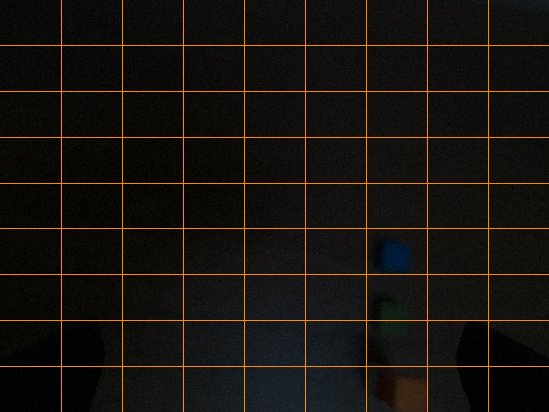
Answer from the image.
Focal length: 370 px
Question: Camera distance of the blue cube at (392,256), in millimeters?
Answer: 383

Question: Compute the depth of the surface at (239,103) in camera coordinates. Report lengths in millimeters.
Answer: 432

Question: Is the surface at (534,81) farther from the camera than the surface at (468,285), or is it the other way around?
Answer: surface at (534,81)

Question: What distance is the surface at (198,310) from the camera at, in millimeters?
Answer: 375

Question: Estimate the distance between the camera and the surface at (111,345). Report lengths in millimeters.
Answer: 360

